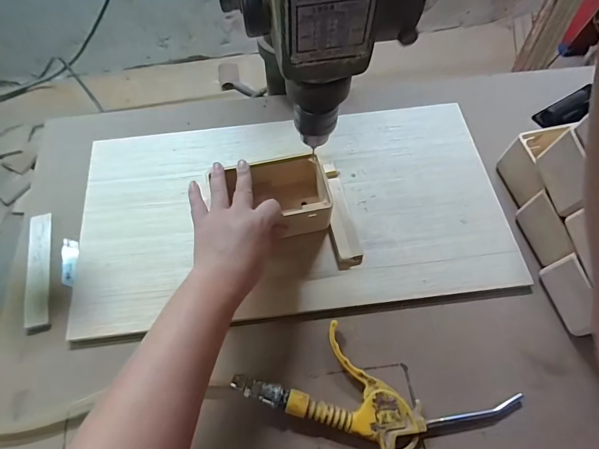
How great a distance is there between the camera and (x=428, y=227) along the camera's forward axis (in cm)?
42.2

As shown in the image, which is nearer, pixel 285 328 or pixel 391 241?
pixel 285 328

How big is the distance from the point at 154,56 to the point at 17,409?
105.5 centimetres

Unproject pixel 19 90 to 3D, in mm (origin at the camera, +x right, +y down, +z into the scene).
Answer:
(-872, -416, 1105)

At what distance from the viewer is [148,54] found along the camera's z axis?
109.5cm

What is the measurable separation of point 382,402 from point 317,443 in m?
0.071

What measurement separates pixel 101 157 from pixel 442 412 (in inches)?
19.04

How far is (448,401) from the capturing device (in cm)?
34.8

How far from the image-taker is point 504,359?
0.371m

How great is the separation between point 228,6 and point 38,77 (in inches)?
43.56

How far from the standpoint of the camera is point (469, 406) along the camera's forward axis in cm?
34.9

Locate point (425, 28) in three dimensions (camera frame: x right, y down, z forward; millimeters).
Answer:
(408, -636, 1215)

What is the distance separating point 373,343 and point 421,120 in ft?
0.983

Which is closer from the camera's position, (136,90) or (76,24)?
(76,24)

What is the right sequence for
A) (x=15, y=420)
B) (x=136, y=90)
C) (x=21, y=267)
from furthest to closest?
(x=136, y=90) → (x=21, y=267) → (x=15, y=420)

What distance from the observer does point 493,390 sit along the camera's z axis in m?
0.358

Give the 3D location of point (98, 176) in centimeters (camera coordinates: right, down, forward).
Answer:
(-25.1, -6.0, 44.3)

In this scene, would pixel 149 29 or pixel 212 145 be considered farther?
pixel 149 29

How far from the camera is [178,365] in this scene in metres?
0.248

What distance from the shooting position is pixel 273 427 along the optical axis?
0.330 metres

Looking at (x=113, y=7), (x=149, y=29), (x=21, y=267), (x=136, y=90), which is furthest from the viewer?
(x=136, y=90)

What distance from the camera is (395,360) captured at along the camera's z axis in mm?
363

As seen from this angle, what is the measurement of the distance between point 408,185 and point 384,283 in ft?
0.429
